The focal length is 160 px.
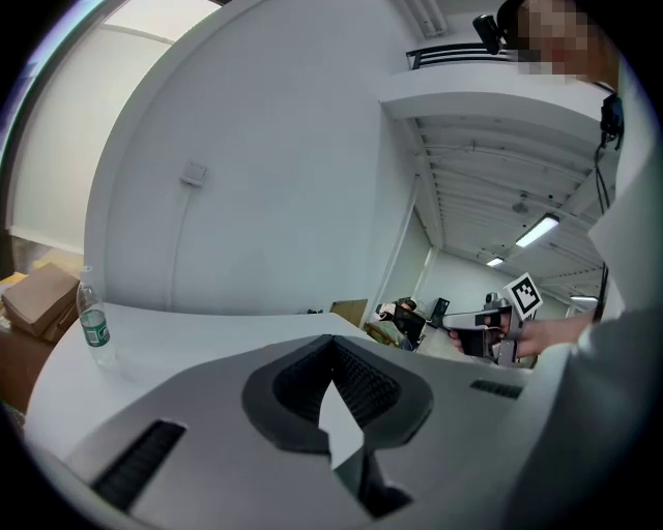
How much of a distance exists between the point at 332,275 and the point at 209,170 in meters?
0.890

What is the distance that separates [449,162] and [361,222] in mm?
1523

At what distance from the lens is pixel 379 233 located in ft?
4.661

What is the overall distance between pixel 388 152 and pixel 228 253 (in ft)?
4.579

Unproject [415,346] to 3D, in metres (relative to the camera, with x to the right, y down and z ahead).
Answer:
(1.183, 1.151, 1.870)

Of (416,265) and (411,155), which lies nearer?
(411,155)

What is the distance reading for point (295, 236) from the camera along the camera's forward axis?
0.765 m

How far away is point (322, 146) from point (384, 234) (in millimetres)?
1059

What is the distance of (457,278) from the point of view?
4685mm

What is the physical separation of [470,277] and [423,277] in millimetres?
1725

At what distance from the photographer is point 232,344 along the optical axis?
1.421 ft

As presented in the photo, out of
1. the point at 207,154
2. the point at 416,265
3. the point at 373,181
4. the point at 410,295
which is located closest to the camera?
the point at 207,154

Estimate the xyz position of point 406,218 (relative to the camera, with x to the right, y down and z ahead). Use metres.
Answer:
(0.948, -0.562, 1.805)

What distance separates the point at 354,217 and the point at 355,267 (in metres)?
0.416

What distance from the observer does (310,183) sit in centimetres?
71.7

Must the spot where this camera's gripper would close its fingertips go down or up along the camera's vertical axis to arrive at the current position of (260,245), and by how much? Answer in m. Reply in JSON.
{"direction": "up", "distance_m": 0.131}

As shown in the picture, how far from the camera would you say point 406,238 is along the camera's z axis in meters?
2.743

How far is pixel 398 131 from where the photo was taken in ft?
3.716

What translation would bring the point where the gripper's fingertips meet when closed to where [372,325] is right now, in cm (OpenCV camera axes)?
(39.5, 54.8, 131.9)

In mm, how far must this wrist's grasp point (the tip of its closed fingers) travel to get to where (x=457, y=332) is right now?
276

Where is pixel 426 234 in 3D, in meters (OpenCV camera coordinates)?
(2.725, -0.838, 4.024)

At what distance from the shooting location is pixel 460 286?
180.79 inches

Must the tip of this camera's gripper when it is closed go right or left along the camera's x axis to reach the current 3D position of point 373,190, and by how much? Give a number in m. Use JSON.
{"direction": "right", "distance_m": 0.321}

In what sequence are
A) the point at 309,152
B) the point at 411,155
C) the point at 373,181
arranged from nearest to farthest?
1. the point at 309,152
2. the point at 373,181
3. the point at 411,155

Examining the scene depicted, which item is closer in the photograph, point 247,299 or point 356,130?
point 247,299

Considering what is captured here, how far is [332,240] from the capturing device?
966mm
